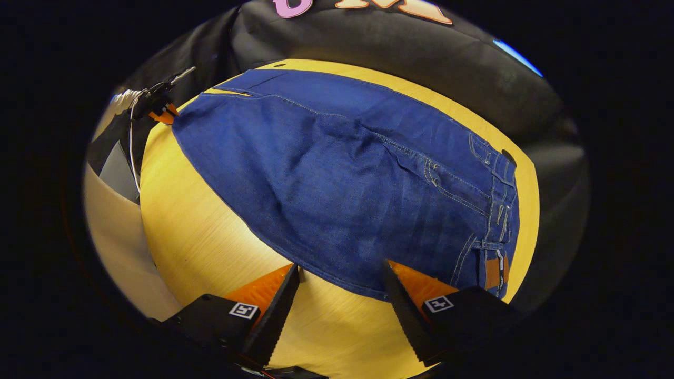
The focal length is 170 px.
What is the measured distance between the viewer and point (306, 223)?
6.28 inches

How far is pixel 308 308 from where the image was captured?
12.2 centimetres

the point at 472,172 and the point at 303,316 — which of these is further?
the point at 472,172

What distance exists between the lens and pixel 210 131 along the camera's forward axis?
0.235 metres

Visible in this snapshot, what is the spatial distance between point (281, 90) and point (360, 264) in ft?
1.244

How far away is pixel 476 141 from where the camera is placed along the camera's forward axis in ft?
0.708

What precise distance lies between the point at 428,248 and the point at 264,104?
35.8cm

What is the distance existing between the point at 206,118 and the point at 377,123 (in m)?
0.364

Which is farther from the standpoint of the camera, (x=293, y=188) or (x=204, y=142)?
(x=204, y=142)

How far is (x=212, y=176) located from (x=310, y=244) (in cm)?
17.4

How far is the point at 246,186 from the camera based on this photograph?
0.179m

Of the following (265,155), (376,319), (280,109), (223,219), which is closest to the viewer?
(376,319)

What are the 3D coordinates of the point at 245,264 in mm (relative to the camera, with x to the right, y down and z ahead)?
(-93, 82, 142)

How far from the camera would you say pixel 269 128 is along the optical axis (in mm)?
223

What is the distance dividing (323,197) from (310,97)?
23.5cm

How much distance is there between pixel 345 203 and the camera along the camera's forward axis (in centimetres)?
16.7

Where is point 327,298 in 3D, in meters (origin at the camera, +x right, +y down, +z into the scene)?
(-0.008, 0.108, 0.128)

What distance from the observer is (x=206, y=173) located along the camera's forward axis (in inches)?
7.56

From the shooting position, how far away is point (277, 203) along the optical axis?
0.169 metres

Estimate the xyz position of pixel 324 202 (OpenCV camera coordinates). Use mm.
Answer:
(-12, 10, 168)

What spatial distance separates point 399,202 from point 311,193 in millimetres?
92

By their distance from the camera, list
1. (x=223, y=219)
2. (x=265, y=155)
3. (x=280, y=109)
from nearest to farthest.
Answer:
(x=223, y=219), (x=265, y=155), (x=280, y=109)
